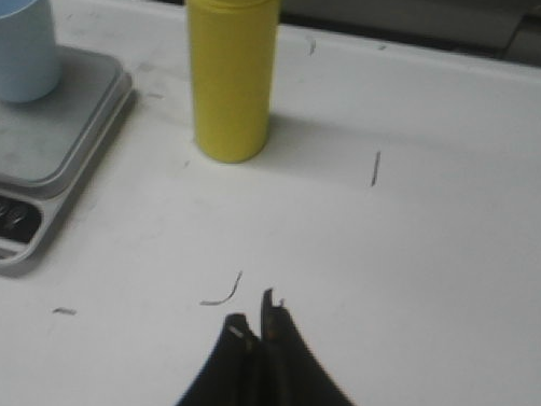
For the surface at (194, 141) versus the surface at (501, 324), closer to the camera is the surface at (501, 324).
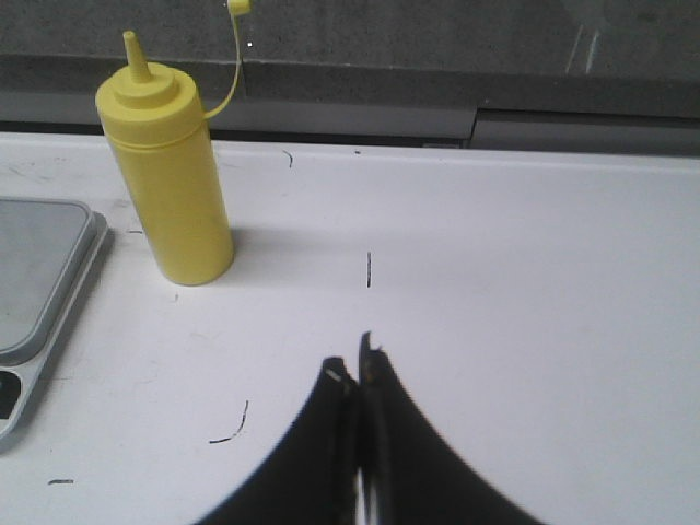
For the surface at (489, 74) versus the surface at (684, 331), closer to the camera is the surface at (684, 331).
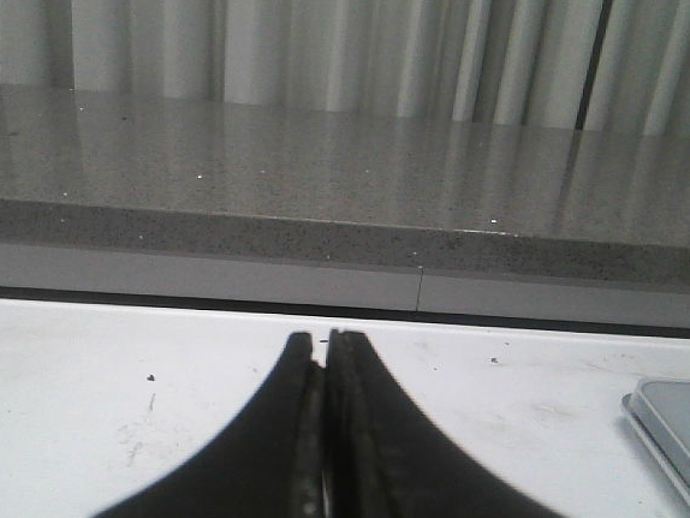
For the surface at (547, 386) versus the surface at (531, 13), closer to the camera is the surface at (547, 386).
